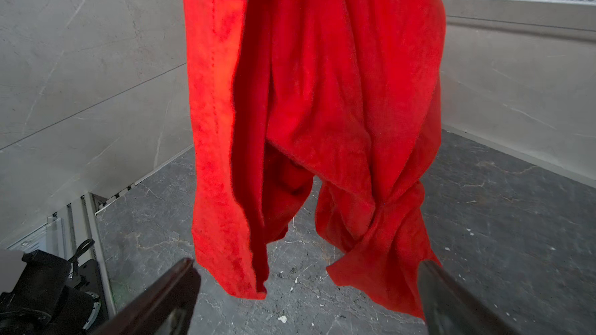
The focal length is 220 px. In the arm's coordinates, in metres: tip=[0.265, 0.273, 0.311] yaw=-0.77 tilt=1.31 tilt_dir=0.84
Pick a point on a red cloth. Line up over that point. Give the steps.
Red cloth: at (315, 22)
Where the gripper would land: below the image
Error right in the image ~ 0.013 m
Error up in the image ~ 0.078 m
Image right, in the arm's axes = (cos(yaw), sin(yaw)) = (cos(-0.77), sin(-0.77)) = (0.718, -0.696)
Image up, in the arm's axes = (-sin(yaw), cos(yaw)) = (0.696, 0.718)
Move = error right * image right + error up * image up = 0.013 * (0.718, -0.696) + 0.078 * (0.696, 0.718) = (0.064, 0.047) m
Goal = tip + move = (0.265, 0.273) + (0.064, 0.047) = (0.329, 0.320) m
Length of the move = sqrt(0.064**2 + 0.047**2) = 0.079 m
Lined up before the move (within 0.02 m)? 0.079 >= 0.02, so no
